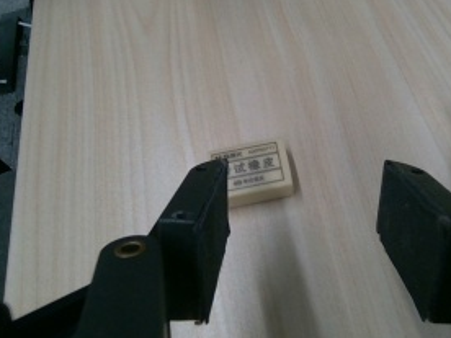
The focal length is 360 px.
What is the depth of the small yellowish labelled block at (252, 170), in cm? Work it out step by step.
Real size ≈ 2.4 cm
Opposite edges: (247, 143), (258, 201)
Apparent size = √((258 − 247)² + (201 − 143)²) = 59 px
Depth = focal length × real size / apparent size = 360 × 2.4 / 59 = 14.6 cm
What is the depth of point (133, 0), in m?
0.207
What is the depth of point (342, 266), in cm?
13.5
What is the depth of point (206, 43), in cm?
18.8
